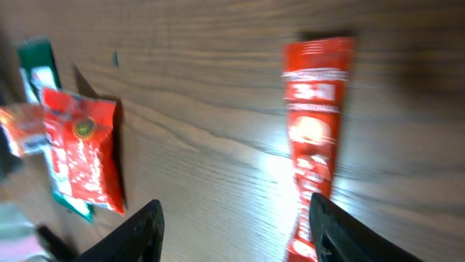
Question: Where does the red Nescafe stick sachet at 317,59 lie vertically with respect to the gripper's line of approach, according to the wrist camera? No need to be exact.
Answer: up: 0.05m

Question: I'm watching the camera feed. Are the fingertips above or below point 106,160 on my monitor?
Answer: below

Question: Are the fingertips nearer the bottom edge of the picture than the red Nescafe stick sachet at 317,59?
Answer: yes

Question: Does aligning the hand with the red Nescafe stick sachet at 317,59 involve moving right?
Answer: yes

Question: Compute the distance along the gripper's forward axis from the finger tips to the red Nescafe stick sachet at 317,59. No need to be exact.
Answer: 0.06m

